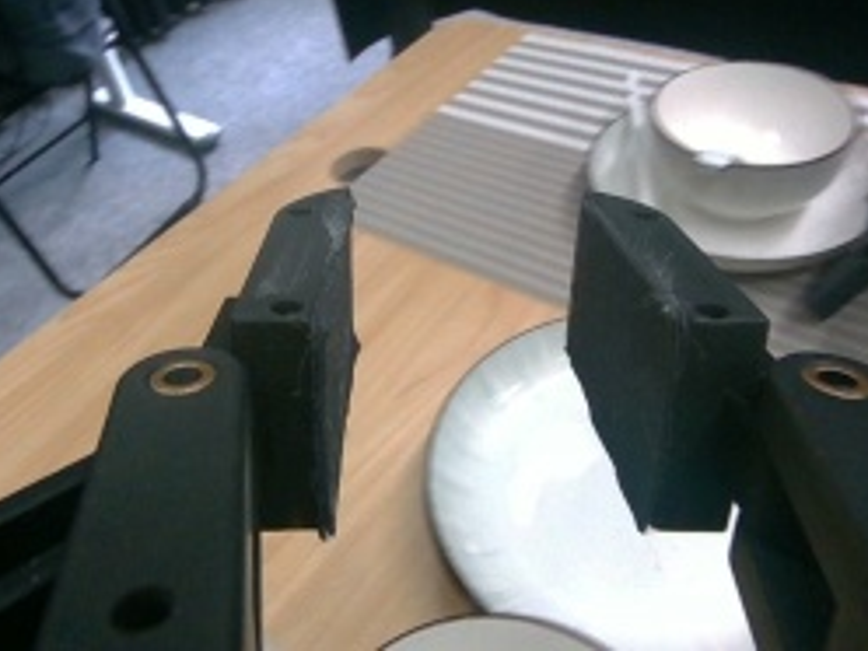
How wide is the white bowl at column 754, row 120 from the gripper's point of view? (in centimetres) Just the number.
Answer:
11.0
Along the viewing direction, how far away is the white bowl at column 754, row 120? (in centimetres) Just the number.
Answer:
48.8
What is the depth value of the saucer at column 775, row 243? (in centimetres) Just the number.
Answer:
45.4
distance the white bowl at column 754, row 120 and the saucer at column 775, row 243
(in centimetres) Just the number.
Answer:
8.6
